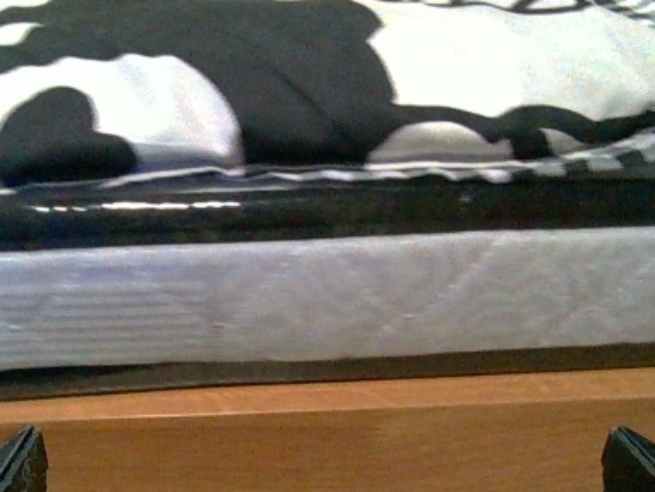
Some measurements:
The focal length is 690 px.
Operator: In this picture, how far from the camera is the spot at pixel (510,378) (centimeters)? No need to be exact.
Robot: 30 centimeters.
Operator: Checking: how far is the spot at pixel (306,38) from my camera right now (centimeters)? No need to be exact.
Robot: 29 centimeters.
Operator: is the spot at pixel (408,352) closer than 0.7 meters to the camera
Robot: Yep.
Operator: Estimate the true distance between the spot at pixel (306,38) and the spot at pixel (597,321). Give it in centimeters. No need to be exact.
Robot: 17 centimeters.
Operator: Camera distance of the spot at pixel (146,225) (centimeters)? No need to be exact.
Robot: 24 centimeters.
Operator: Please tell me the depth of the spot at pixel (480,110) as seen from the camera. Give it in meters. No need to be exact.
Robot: 0.27 meters.
